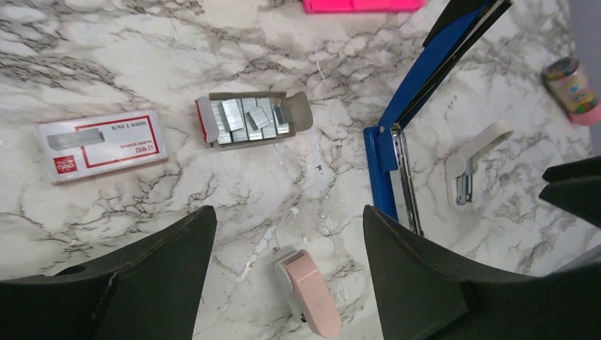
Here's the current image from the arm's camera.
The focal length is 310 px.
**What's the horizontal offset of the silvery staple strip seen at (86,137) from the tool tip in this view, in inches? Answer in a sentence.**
The horizontal offset in the image from the tool tip to the silvery staple strip seen at (86,137) is 5.0 in to the left.

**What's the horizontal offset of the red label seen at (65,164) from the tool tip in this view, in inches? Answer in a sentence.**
The horizontal offset in the image from the tool tip to the red label seen at (65,164) is 5.4 in to the left.

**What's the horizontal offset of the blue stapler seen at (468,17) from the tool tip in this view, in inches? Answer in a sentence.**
The horizontal offset in the image from the tool tip to the blue stapler seen at (468,17) is 4.8 in to the right.

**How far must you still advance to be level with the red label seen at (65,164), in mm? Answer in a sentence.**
Counting only the direction the gripper points, the red label seen at (65,164) is ahead of the jaw tips by 42 mm.

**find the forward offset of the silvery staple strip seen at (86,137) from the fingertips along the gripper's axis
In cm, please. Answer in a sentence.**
In the pointing direction, the distance still to close between the jaws and the silvery staple strip seen at (86,137) is 5.9 cm.

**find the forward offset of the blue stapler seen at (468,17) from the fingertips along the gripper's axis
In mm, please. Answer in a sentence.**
The along-axis distance from the fingertips to the blue stapler seen at (468,17) works out to 135 mm.

